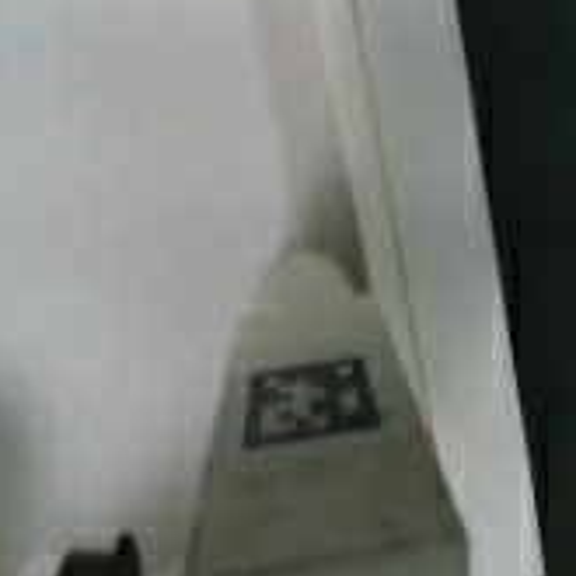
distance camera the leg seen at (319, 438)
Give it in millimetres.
77 millimetres
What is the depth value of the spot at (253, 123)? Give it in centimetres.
14.3 centimetres
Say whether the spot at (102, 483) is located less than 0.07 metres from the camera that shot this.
No
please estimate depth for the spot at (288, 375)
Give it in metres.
0.094 metres
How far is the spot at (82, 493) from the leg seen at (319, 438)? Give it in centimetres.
10.1 centimetres
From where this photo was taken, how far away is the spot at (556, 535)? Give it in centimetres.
15.9 centimetres
